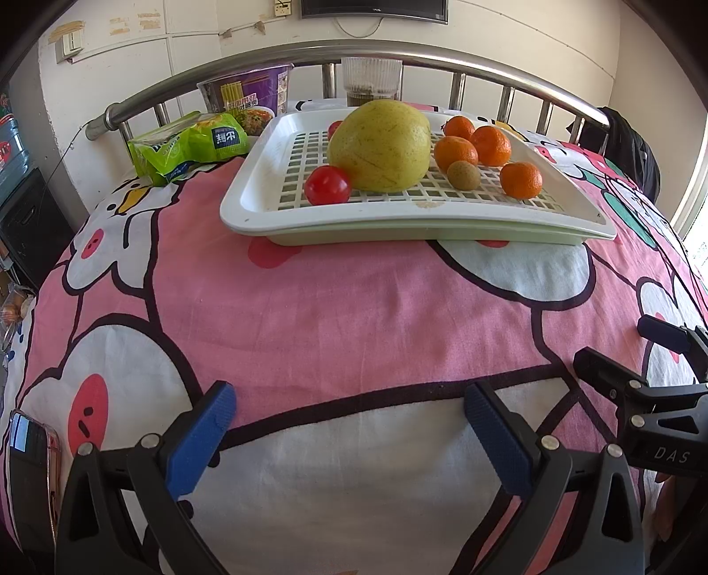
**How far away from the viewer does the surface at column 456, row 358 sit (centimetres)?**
12.2 centimetres

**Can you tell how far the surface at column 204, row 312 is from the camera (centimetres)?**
13.6 centimetres

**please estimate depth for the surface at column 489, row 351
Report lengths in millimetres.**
123 millimetres

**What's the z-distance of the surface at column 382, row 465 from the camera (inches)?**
3.7 inches

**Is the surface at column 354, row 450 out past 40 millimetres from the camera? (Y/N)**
Y

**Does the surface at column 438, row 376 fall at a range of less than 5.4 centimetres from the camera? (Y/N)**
N

